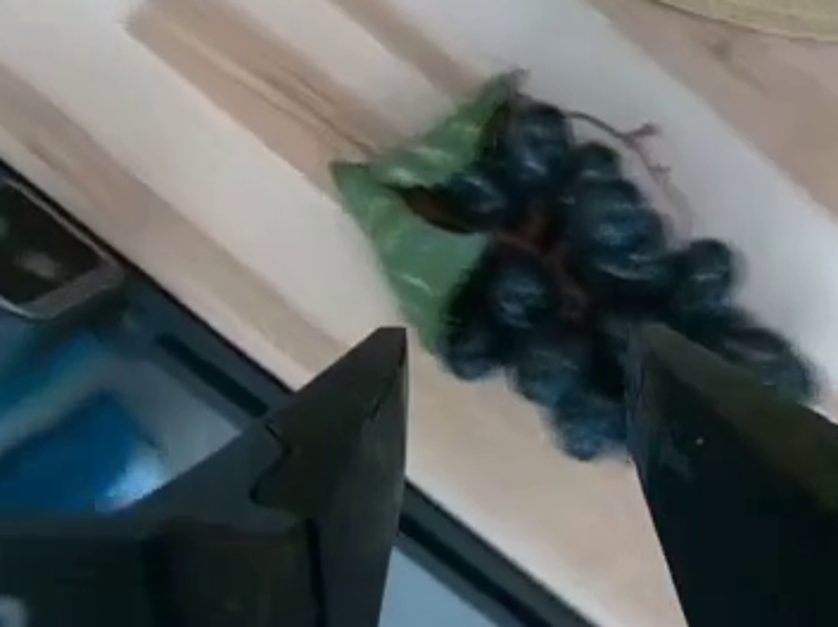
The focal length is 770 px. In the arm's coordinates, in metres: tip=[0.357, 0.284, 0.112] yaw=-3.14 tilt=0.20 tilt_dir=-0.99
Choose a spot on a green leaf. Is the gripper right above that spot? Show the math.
Green leaf: pixel (428, 264)
Where the gripper would land: (527, 236)
Offset right in the image ≈ -0.025 m
Offset up in the image ≈ -0.009 m
Image right, in the arm's axes = (cos(yaw), sin(yaw)) = (cos(-3.14), sin(-3.14)) = (-1.000, -0.002)
Image up, in the arm's axes = (-sin(yaw), cos(yaw)) = (0.002, -1.000)
Move = offset right × image right + offset up × image up = -0.025 × (-1.000, -0.002) + (-0.009) × (0.002, -1.000) = (0.025, 0.009) m
New position = tip + move = (0.357, 0.284) + (0.025, 0.009) = (0.382, 0.293) m
Distance to move = √(0.025² + 0.009²) = 0.027 m
Lined up (within 0.02 m)? 0.027 ≥ 0.02, so no
